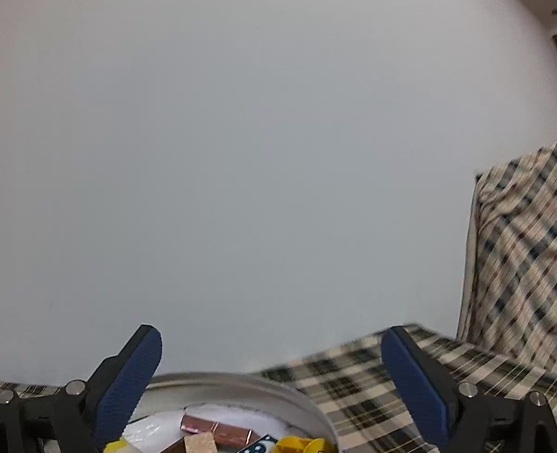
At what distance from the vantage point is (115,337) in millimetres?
353

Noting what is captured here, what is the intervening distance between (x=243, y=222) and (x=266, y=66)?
26.1cm

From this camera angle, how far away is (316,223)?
442 millimetres

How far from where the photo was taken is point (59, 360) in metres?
0.321

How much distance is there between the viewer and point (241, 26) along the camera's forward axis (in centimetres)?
40.4

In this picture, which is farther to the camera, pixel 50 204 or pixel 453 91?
pixel 453 91

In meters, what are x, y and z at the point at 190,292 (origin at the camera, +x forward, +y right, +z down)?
(0.388, -0.127, 0.094)

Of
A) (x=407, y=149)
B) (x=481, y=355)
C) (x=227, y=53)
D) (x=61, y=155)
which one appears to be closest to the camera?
(x=481, y=355)

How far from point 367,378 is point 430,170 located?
41.1 cm

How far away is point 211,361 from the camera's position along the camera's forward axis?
38.8 cm

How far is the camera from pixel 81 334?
338 millimetres

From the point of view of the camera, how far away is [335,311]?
1.463 ft

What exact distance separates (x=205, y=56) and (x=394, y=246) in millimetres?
458

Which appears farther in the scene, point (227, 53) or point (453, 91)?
point (453, 91)

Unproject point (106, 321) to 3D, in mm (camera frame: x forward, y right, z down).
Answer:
(352, -256, 137)

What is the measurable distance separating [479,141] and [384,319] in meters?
0.513

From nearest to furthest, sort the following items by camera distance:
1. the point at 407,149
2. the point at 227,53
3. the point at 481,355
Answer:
the point at 481,355 < the point at 227,53 < the point at 407,149

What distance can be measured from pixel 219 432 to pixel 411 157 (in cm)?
53.2

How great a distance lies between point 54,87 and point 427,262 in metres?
0.758

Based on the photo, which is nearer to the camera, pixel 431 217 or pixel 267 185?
pixel 267 185

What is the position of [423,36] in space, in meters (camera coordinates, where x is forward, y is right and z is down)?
(0.522, 0.361, -0.478)

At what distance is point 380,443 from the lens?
197mm

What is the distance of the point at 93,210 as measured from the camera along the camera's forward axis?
35.6 cm
